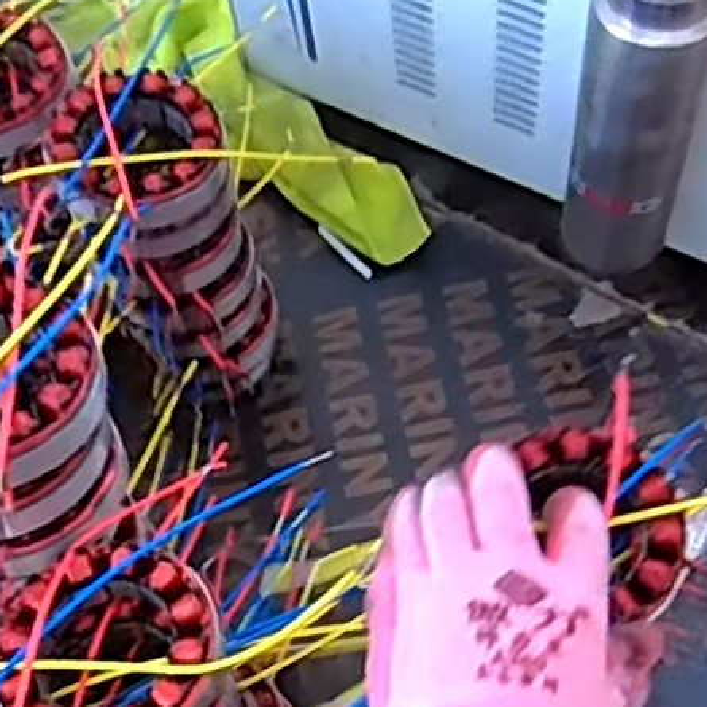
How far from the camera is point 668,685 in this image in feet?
1.868

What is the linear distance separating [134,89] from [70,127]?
0.132ft

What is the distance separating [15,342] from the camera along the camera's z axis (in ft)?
1.280

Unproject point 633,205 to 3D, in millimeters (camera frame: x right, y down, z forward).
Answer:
(149, -78, 549)

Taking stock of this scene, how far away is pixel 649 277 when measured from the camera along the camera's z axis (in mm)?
694

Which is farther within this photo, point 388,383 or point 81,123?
point 388,383

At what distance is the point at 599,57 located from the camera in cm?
48.3

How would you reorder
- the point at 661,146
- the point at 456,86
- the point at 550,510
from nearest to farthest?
the point at 550,510 < the point at 661,146 < the point at 456,86

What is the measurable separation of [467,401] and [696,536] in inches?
6.74

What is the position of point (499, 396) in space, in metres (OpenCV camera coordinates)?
(0.097, 0.029, 0.682)

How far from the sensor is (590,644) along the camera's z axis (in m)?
0.320

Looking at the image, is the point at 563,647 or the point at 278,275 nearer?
the point at 563,647

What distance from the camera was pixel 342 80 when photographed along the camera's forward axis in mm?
724

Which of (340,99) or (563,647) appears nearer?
(563,647)

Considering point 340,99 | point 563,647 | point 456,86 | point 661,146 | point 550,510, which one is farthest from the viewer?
point 340,99

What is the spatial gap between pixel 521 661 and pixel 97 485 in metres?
0.203

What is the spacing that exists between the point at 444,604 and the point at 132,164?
277 millimetres

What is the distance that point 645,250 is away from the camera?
587 mm

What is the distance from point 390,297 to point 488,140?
0.124 meters

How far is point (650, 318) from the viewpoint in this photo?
0.683m

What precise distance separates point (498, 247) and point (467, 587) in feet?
1.394

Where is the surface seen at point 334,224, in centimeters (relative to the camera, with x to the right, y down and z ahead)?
(-1.3, -9.0, 72.5)

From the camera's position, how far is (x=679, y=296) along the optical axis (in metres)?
0.694
